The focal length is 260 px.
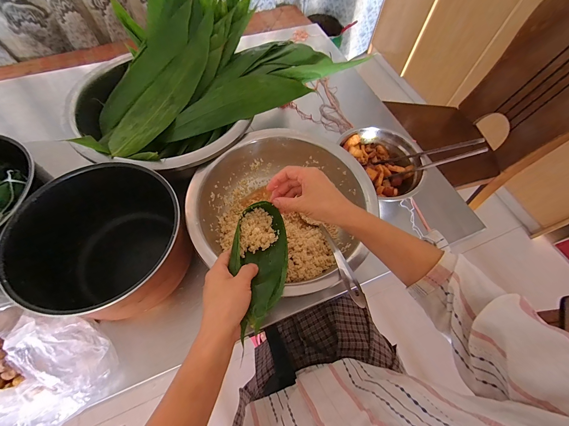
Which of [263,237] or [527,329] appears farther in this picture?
[263,237]

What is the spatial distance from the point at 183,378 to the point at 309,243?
27.2cm

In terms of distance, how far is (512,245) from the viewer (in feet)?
4.01

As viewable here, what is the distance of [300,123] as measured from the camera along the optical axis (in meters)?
0.70

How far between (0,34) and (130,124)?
3.749 feet

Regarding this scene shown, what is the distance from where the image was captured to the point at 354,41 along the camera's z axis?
1713mm

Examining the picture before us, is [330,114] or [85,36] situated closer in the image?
[330,114]

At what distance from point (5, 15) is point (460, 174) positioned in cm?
185.9

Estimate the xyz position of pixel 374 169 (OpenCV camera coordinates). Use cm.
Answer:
(19.2, -9.5, 56.2)

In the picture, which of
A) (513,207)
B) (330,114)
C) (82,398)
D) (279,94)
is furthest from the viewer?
(513,207)

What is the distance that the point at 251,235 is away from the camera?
367mm

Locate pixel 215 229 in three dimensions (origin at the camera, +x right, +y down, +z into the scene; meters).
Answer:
(-0.130, 0.031, 0.493)

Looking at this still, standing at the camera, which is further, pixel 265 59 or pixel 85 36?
pixel 85 36

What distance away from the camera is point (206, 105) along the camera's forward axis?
0.52m

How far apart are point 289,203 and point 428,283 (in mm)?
202

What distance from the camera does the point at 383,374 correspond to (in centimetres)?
31.4

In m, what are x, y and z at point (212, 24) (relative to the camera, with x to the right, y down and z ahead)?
(-0.154, -0.406, 0.561)

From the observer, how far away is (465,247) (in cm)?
120.8

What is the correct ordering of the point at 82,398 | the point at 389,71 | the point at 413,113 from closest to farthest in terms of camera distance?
1. the point at 82,398
2. the point at 413,113
3. the point at 389,71

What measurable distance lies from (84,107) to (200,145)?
0.24m

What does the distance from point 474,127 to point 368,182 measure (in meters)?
0.84

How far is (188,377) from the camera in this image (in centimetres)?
24.4

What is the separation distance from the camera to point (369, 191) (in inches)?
18.67
